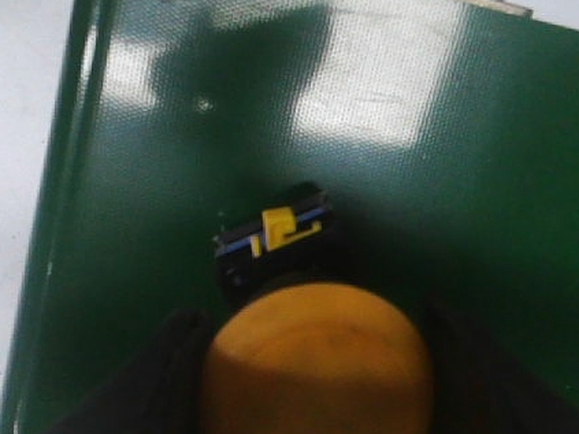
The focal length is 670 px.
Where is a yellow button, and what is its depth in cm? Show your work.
Pixel: (319, 382)
Endpoints: (201, 398), (431, 398)
Span in the image = 431 - 201 = 230 px
Real span ~ 3.8 cm
Distance from the camera = focal length * real span / span in the image = 670 * 3.8 / 230 = 11.1 cm
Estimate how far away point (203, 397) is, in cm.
11.0
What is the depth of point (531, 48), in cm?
17.0
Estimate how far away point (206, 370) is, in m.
0.111
